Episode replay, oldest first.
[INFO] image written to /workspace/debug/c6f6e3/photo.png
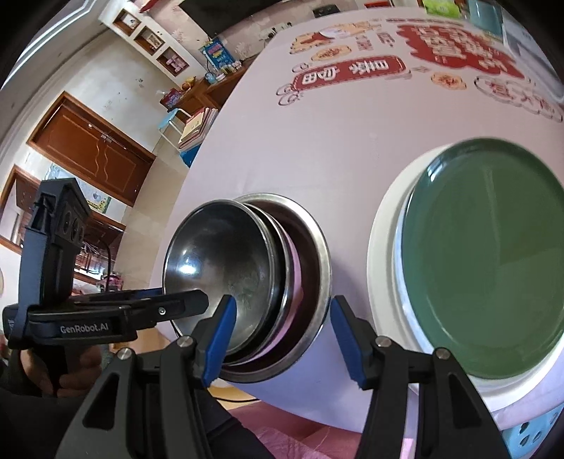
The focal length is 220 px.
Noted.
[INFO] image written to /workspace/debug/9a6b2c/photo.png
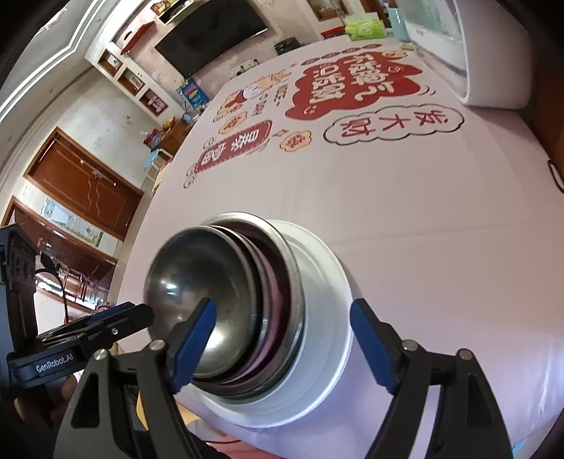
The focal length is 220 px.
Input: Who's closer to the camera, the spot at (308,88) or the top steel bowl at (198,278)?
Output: the top steel bowl at (198,278)
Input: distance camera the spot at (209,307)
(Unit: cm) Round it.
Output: 10 cm
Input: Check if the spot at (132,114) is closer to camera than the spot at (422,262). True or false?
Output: false
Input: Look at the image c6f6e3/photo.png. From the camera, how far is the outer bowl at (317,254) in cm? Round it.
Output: 13 cm
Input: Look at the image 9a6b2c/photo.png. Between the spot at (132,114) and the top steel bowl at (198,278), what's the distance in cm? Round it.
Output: 431 cm
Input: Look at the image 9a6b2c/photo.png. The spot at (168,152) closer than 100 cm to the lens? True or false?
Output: false
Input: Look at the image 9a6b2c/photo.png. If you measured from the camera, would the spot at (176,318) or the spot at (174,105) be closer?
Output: the spot at (176,318)
